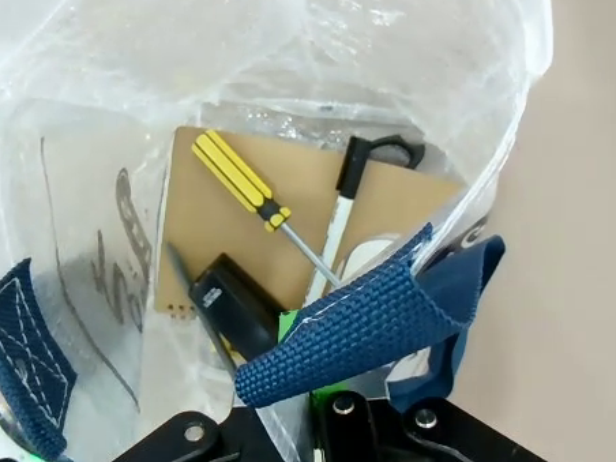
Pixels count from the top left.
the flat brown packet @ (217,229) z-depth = 35.9 cm
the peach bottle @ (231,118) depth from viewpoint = No peach bottle visible
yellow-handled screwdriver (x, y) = (239,181)
